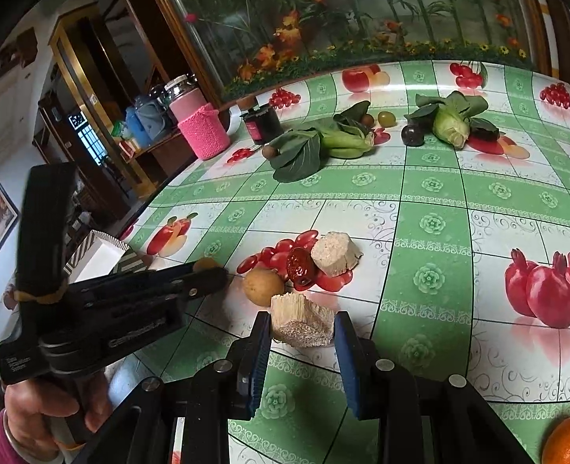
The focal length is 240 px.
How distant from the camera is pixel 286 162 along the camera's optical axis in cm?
29.1

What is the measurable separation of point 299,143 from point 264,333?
243mm

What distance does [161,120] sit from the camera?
1346 millimetres

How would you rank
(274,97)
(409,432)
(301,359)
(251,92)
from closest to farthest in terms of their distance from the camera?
1. (409,432)
2. (301,359)
3. (274,97)
4. (251,92)

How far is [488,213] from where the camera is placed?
5.63 inches

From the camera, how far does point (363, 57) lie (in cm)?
90.0

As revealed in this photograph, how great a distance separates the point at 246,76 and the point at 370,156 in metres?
1.244

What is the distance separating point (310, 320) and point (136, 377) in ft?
0.555

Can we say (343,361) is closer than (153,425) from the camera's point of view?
No

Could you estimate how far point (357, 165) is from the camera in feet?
0.825

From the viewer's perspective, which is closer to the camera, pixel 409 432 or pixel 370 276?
pixel 409 432

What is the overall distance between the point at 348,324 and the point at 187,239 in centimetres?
22.6

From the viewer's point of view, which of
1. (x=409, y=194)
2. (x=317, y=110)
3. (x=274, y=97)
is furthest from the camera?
(x=274, y=97)

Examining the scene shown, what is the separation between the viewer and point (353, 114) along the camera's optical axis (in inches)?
11.43

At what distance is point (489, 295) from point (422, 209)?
8.8cm

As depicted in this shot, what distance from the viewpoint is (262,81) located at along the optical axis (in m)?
1.140

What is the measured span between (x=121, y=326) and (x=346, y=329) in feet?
0.339

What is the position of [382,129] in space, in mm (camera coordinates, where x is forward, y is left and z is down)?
(301, -133, -147)

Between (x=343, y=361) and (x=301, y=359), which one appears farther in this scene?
(x=301, y=359)

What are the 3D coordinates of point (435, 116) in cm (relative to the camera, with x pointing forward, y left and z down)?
(22.4, -17.2, -14.2)

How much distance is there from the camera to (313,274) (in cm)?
15.9

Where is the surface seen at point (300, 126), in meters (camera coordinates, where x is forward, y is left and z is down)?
(0.308, -0.019, -0.142)

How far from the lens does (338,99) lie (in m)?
0.420
